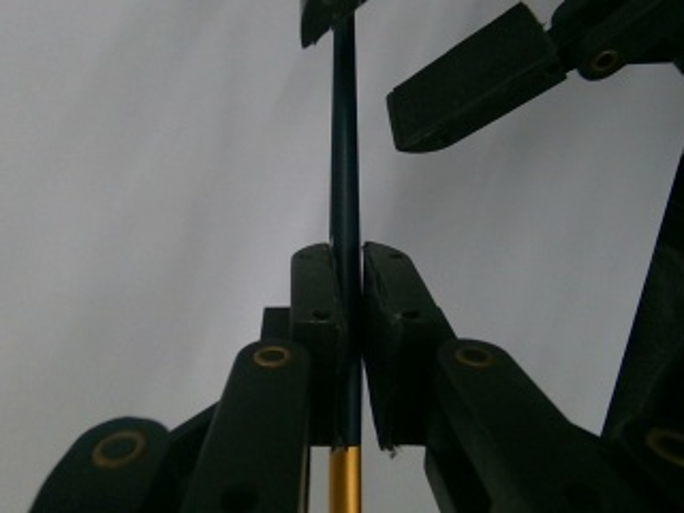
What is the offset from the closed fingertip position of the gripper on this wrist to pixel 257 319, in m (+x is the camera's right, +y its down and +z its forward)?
(-0.031, 0.016, 0.058)

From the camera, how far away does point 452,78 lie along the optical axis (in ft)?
0.381

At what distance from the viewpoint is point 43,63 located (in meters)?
0.175

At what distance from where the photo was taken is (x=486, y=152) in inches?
7.76

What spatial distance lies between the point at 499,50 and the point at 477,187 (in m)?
0.088

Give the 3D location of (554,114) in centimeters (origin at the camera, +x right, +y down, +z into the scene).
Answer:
(8.9, -6.0, 20.4)

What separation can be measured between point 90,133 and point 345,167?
0.431ft

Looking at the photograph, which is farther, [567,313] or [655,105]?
[655,105]

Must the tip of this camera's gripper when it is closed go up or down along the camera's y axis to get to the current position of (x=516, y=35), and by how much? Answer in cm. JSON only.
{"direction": "up", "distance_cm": 5.8}

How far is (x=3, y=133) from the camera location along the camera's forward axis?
0.552ft

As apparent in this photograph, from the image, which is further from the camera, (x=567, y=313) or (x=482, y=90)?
(x=567, y=313)

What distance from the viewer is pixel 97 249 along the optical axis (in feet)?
0.549

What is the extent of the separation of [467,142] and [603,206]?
63mm

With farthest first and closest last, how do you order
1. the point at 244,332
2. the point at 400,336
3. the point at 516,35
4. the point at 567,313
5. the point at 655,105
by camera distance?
the point at 655,105, the point at 567,313, the point at 244,332, the point at 516,35, the point at 400,336

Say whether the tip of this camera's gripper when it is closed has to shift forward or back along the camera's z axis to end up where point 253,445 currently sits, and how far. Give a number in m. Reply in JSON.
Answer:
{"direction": "back", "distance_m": 0.061}

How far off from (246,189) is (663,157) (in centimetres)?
17.6

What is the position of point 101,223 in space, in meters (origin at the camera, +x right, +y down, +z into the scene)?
(-0.092, -0.013, 0.169)

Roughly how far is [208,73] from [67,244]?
0.088 m

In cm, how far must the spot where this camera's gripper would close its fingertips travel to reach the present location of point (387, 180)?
8.6

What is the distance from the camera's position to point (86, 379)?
16.0 centimetres

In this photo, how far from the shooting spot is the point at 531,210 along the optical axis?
0.196 m

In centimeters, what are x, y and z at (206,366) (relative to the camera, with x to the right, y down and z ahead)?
(-5.0, 4.1, 16.7)

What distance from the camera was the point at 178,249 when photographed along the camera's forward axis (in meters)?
0.172

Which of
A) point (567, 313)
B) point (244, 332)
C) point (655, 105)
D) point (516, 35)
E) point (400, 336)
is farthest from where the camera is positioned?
point (655, 105)

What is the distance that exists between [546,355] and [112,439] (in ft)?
0.564

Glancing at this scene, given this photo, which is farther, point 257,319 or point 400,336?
point 257,319

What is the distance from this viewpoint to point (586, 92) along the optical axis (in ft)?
0.683
